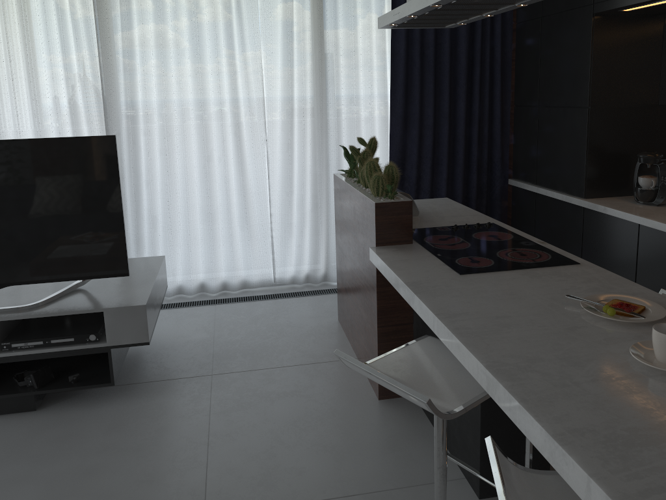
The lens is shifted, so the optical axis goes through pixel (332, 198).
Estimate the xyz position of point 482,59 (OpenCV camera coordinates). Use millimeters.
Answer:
(1134, -1051, 4346)

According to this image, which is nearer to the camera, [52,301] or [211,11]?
[52,301]

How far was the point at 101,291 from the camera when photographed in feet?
9.53

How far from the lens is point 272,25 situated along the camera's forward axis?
4063mm

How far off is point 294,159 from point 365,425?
2.21m

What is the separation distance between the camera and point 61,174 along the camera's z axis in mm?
2731

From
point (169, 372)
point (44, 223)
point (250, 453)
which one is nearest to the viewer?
point (250, 453)

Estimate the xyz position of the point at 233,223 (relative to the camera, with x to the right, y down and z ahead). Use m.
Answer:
(-0.74, 0.18, 4.26)

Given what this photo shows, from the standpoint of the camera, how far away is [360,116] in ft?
14.2

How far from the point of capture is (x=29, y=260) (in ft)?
9.10

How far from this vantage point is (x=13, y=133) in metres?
3.93

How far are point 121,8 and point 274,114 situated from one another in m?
1.24

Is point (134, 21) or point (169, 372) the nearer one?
point (169, 372)

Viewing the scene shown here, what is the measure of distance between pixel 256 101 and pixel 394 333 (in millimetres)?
2133

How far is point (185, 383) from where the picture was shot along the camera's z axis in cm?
298

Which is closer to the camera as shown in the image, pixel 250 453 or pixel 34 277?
pixel 250 453

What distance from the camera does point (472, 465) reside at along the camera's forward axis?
2108mm

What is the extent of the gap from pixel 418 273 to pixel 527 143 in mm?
2373

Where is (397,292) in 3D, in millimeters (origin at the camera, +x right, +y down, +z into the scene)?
(299, 438, 2678)

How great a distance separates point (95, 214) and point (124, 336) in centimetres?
60

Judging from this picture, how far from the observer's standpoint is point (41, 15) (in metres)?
3.85

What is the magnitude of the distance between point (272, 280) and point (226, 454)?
206cm

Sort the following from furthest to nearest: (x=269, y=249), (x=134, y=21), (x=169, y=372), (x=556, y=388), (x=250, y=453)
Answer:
(x=269, y=249), (x=134, y=21), (x=169, y=372), (x=250, y=453), (x=556, y=388)
